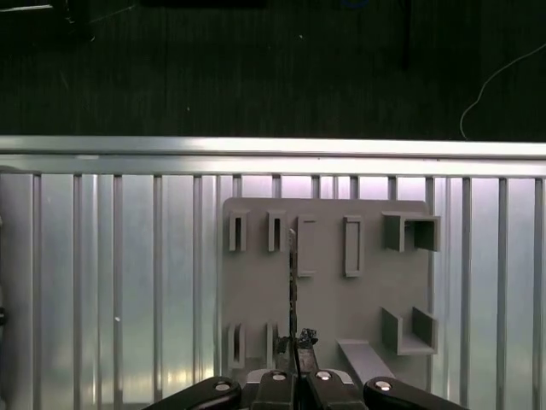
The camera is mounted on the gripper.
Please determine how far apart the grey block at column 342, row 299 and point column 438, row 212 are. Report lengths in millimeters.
134

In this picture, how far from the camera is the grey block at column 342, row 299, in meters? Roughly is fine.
0.34

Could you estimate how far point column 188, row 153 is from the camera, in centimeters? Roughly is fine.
34

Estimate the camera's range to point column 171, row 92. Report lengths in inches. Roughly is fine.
44

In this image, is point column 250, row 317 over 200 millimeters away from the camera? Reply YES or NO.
YES.

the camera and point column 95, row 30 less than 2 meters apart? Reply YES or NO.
YES.

